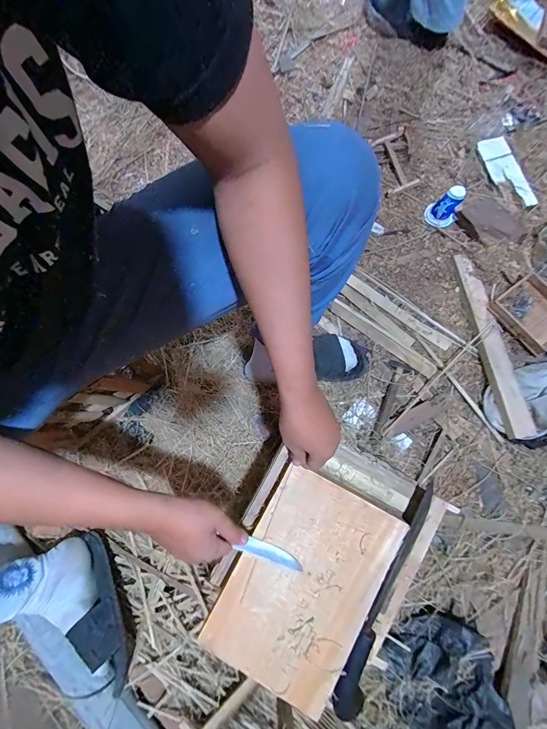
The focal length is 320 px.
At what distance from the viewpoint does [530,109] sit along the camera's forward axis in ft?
3.018

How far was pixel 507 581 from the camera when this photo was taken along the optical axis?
693 millimetres

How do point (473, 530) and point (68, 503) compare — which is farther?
point (473, 530)

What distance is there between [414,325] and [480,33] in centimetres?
92.1

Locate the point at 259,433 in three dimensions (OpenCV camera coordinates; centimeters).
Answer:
(-3.1, 15.2, 70.7)

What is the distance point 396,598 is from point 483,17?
1506 millimetres

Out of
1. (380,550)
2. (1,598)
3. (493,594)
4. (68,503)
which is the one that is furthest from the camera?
(493,594)

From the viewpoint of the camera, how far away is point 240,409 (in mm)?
726

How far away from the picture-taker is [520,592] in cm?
68.9

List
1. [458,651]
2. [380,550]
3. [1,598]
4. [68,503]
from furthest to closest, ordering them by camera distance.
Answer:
[458,651] > [1,598] > [380,550] > [68,503]

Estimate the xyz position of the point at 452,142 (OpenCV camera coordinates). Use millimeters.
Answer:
(496, -616, 886)

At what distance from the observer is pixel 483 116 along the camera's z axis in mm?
888

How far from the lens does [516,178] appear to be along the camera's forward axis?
82.6cm

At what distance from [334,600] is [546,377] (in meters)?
0.665

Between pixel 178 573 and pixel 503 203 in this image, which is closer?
pixel 178 573

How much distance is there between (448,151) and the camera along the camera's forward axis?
34.82 inches

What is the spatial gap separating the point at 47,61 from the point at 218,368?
25.29 inches

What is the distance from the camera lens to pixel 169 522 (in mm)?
409

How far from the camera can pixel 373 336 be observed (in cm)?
80.7

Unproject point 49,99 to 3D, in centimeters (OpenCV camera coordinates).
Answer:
(-11.7, -13.9, 16.7)

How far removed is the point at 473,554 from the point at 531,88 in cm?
135.1

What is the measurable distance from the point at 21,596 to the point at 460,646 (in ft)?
2.689

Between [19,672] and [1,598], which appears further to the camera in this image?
[19,672]
